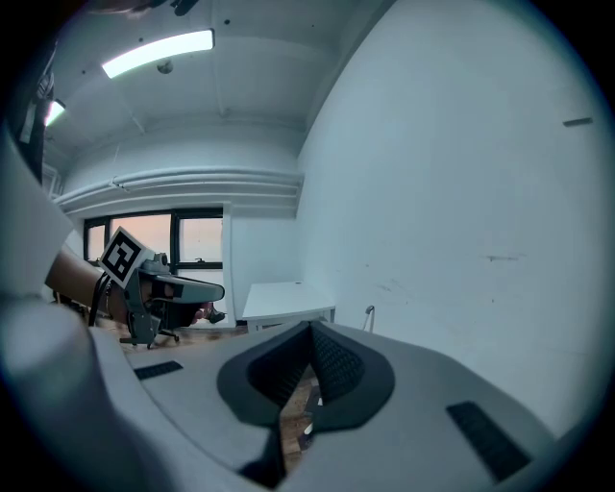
> Quick one: depth of the surface at (234, 307) in m? Format: JSON
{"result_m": 1.92}
> From the camera, how far is the surface at (232, 182) in m? Format: JSON
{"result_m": 1.66}
> What's the camera's distance to the surface at (367, 159) in m? Format: JSON
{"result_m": 0.63}
> More than 0.8m between the camera and the surface at (233, 303)? Format: JSON
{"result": true}
> In the actual world, the surface at (233, 303) is how far from the surface at (367, 159) in m? Format: JSON
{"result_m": 2.23}
